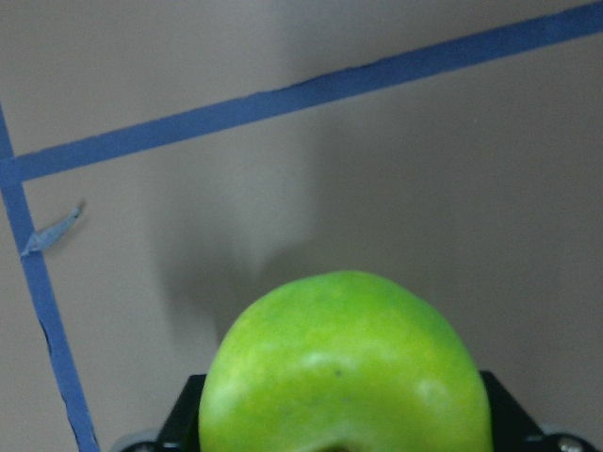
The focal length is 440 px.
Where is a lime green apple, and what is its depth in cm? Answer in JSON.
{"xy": [337, 363], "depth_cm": 11.4}
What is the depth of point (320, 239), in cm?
16.0
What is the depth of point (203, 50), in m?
0.15
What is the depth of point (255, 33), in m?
0.15
